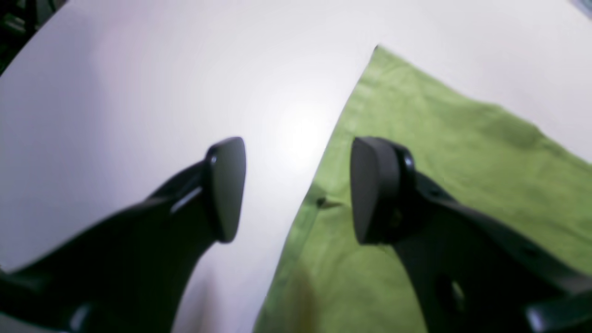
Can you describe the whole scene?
A piece of green fabric lies on a plain, pale surface, taking up much of the right side and bottom of the view. The two dark fingers of a gripper reach in from the bottom, with a gap between them. There are also some dark areas in the top corners, too unclear to make out.

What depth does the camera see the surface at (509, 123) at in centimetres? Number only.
27.4

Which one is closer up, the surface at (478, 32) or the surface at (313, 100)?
surface at (313, 100)

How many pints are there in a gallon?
Eight pints

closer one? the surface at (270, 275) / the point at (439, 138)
surface at (270, 275)

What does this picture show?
Two dark gripper fingers reach over a piece of green cloth lying on a pale surface.

